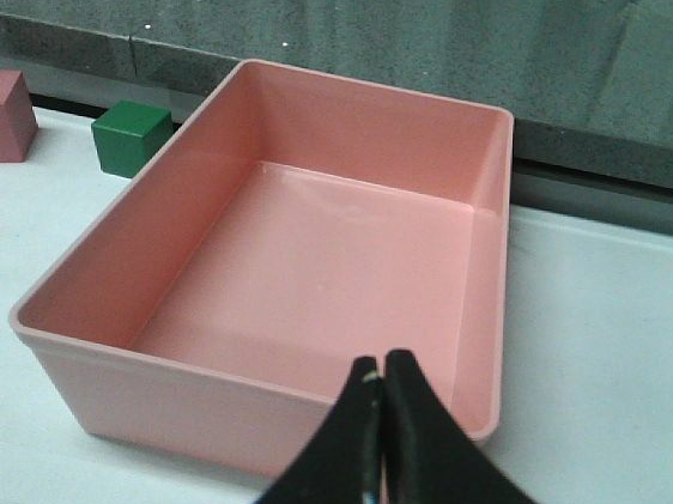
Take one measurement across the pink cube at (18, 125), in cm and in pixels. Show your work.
Actual size ≈ 8.0 cm
Opposite edges: (18, 71), (18, 162)
Apparent size = 162 − 71 = 91 px
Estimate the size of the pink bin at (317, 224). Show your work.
Actual size ≈ 23.9 cm
Opposite edges: (87, 232), (501, 315)
Apparent size = √((501 − 87)² + (315 − 232)²) = 422 px
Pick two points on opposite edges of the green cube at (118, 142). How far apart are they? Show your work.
Actual size ≈ 6.8 cm
Opposite edges: (100, 163), (152, 106)
Apparent size = √((152 − 100)² + (163 − 106)²) = 77 px
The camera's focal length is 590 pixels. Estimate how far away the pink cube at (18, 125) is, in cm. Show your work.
Depth = focal length × actual size / apparent size = 590 × 8.0 / 91 = 51.9 cm
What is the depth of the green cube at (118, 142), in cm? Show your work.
Depth = focal length × actual size / apparent size = 590 × 6.8 / 77 = 52.1 cm
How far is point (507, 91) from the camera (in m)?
0.549
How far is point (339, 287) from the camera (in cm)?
46.0
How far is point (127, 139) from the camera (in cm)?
50.8
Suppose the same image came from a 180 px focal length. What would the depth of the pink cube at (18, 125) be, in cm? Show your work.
Depth = focal length × actual size / apparent size = 180 × 8.0 / 91 = 15.8 cm
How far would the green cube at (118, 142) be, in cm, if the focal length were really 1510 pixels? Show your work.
Depth = focal length × actual size / apparent size = 1510 × 6.8 / 77 = 133.4 cm
